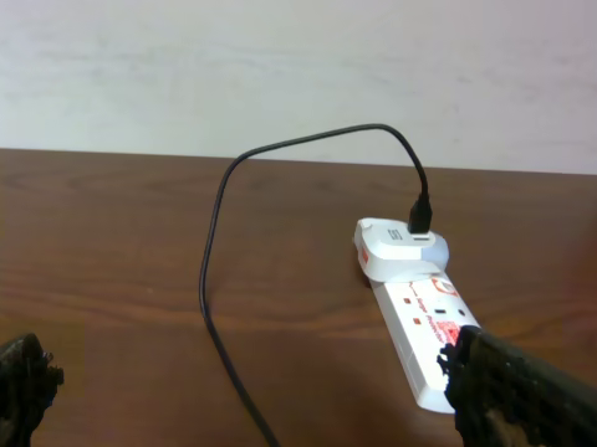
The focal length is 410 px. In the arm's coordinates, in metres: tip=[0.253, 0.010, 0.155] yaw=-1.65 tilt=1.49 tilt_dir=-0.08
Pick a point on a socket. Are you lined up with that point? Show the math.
Socket: at (421, 316)
Spot straight below the gripper: below the picture
Error right in the picture ≈ 0.136 m
Error up in the picture ≈ 0.161 m
Picture right, in the arm's axes = (cos(yaw), sin(yaw)) = (cos(-1.65), sin(-1.65)) = (-0.079, -0.997)
Picture up, in the arm's axes = (-sin(yaw), cos(yaw)) = (0.997, -0.079)
Move = error right × picture right + error up × picture up = 0.136 × (-0.079, -0.997) + 0.161 × (0.997, -0.079) = (0.150, -0.148) m
Target = tip + move = (0.253, 0.010) + (0.150, -0.148) = (0.403, -0.138) m
Distance to move = √(0.150² + (-0.148)²) = 0.211 m
Lined up (within 0.02 m)? 0.211 ≥ 0.02, so no
